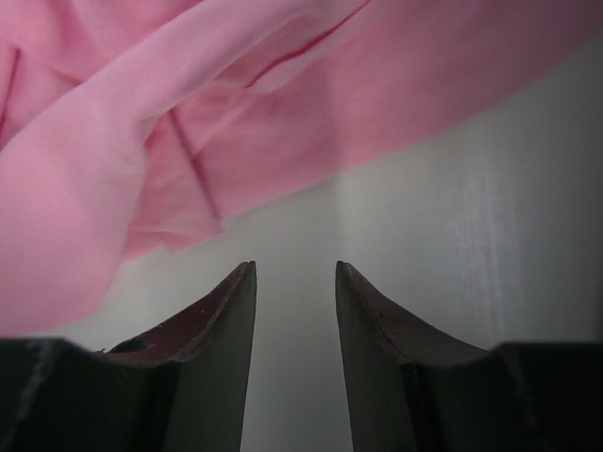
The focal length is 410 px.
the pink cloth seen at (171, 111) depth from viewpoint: 201 mm
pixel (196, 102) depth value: 202 mm
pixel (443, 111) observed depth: 198 mm
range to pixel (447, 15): 188 mm
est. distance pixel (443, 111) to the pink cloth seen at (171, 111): 134 mm
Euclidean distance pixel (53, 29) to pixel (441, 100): 193 mm
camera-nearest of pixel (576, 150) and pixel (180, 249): Pixel (576, 150)
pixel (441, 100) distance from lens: 197 mm
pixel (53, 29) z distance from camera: 195 mm
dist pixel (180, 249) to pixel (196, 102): 82 mm
